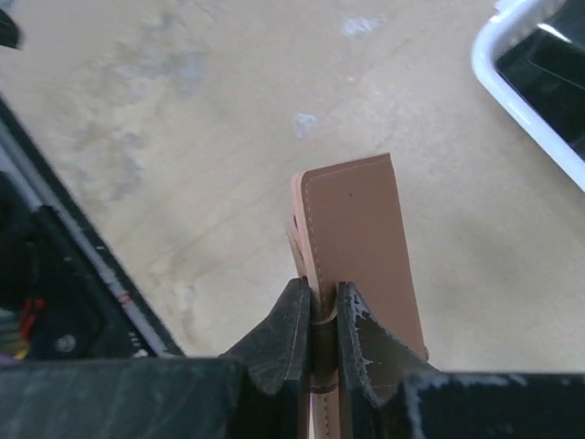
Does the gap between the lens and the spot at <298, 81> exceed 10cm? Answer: Yep
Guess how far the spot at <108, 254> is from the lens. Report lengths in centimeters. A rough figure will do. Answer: Roughly 39cm
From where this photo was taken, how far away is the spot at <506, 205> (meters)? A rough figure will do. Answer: Roughly 0.25m
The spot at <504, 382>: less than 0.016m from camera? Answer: Nope
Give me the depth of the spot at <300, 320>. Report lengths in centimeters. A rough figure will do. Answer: Roughly 10cm
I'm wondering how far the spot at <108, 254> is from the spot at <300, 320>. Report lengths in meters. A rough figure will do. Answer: Roughly 0.33m
